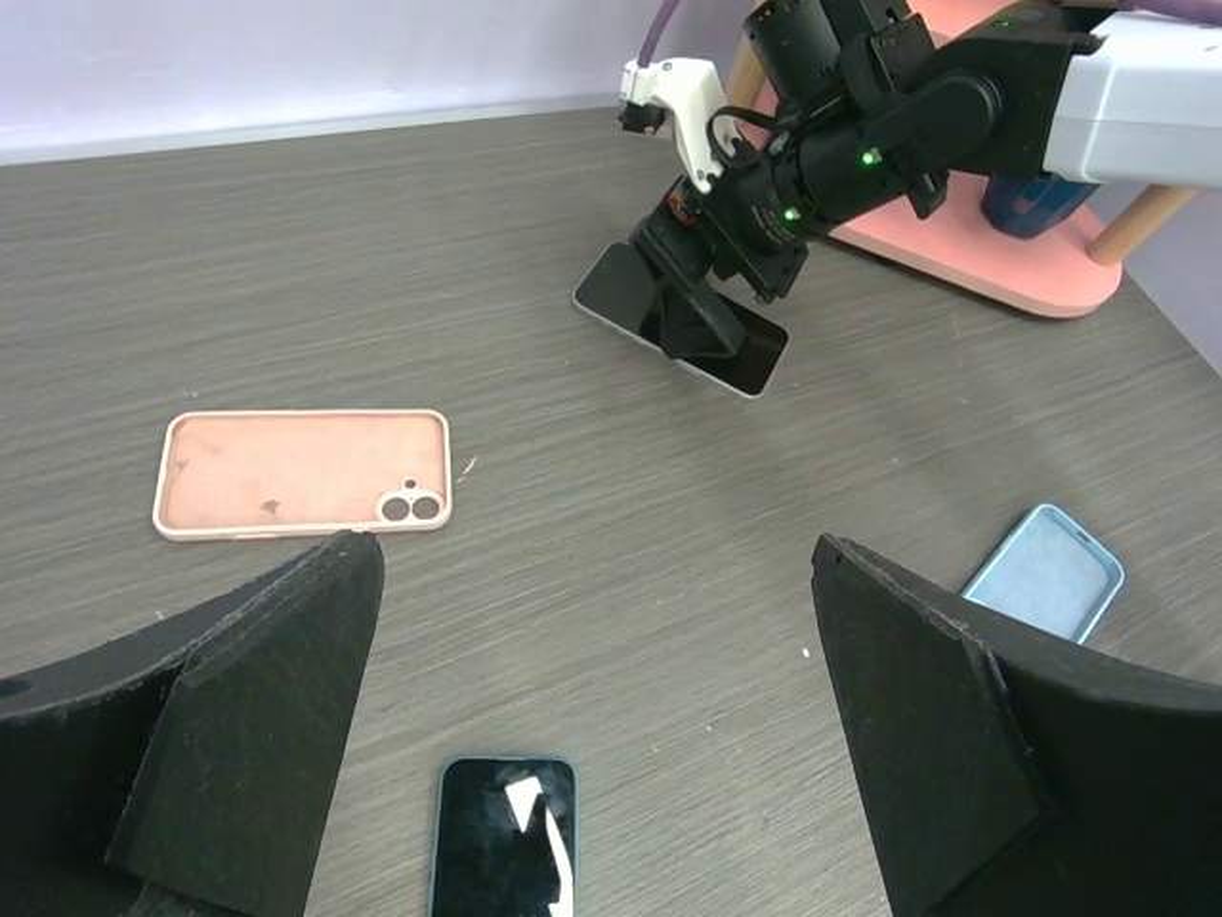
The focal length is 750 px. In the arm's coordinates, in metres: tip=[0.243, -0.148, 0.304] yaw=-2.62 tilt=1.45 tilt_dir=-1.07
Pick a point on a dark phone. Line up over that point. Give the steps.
Dark phone: pixel (506, 810)
Going straight down, the gripper lands at: (498, 790)
Gap right in the image ≈ 0.005 m
Gap up in the image ≈ -0.010 m
Image right, in the arm's axes = (cos(yaw), sin(yaw)) = (cos(-2.62), sin(-2.62)) = (-0.867, -0.498)
Image up, in the arm's axes = (-sin(yaw), cos(yaw)) = (0.498, -0.867)
Move = gap right · image right + gap up · image up = 0.005 · (-0.867, -0.498) + (-0.010) · (0.498, -0.867) = (-0.009, 0.006) m
Target = tip + move = (0.243, -0.148) + (-0.009, 0.006) = (0.234, -0.142) m
Distance to move = √((-0.009)² + 0.006²) = 0.011 m
Already lined up (within 0.02 m)? 0.011 < 0.02, so yes
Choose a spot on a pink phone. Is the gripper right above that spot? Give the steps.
Pink phone: pixel (243, 472)
Going straight down, the gripper lands at: (498, 790)
Gap right in the image ≈ -0.163 m
Gap up in the image ≈ 0.170 m
Image right, in the arm's axes = (cos(yaw), sin(yaw)) = (cos(-2.62), sin(-2.62)) = (-0.867, -0.498)
Image up, in the arm's axes = (-sin(yaw), cos(yaw)) = (0.498, -0.867)
Move = gap right · image right + gap up · image up = -0.163 · (-0.867, -0.498) + 0.170 · (0.498, -0.867) = (0.226, -0.066) m
Target = tip + move = (0.243, -0.148) + (0.226, -0.066) = (0.469, -0.214) m
Distance to move = √(0.226² + (-0.066)²) = 0.235 m
Lined up (within 0.02 m)? 0.235 ≥ 0.02, so no
